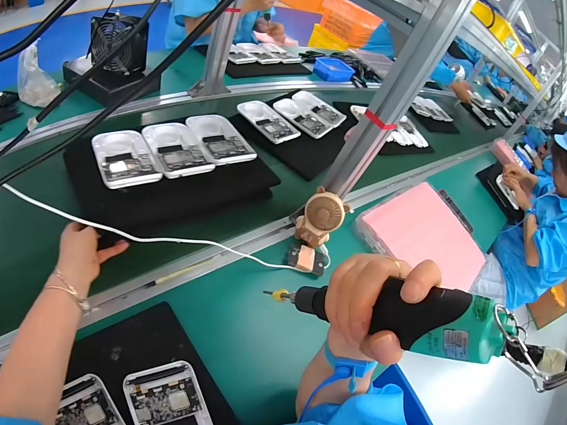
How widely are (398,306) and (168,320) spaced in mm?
338

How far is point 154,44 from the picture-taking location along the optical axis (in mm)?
1090

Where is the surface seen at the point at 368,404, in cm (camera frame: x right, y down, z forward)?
(10.3, 20.5, 29.9)

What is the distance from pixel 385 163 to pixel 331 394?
68.7 centimetres

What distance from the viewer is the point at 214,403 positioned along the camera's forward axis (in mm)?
352

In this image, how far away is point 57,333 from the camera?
24.9cm

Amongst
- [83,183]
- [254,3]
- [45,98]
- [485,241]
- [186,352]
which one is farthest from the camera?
[485,241]

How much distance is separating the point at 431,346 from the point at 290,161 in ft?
1.93

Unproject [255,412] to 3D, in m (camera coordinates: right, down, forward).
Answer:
(-0.030, 0.271, 0.373)

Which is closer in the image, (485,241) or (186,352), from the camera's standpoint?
(186,352)

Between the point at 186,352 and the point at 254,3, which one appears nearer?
the point at 186,352

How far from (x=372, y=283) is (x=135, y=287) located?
0.37 metres

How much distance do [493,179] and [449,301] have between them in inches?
47.30

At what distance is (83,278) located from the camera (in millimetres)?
337

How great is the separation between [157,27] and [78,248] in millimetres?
1110

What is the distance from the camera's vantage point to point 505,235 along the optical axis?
104.5 cm

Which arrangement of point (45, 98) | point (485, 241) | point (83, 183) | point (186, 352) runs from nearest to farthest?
point (186, 352) → point (83, 183) → point (45, 98) → point (485, 241)

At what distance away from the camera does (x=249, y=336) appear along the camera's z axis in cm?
44.1

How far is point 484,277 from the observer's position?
1.02 metres

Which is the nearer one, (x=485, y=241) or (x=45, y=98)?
(x=45, y=98)

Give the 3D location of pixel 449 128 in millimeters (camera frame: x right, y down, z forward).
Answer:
(758, -403, 1273)

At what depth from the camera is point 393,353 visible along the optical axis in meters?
0.18

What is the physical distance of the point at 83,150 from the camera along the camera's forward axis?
474mm
